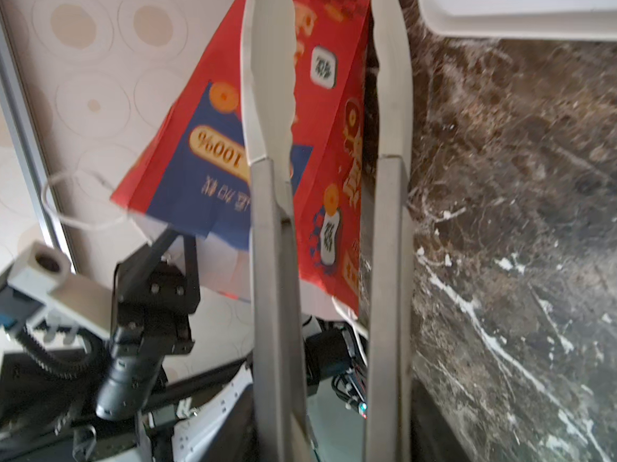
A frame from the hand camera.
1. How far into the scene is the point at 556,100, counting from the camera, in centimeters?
Looks like 18.6 centimeters.
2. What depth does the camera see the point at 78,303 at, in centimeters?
Around 31.0 centimeters.
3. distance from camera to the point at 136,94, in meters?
0.614 meters, roughly.
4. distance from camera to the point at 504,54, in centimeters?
Its depth is about 21.0 centimeters.
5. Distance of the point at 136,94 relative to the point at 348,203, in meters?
About 0.497 meters, straight-line.
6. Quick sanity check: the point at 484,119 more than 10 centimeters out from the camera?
yes
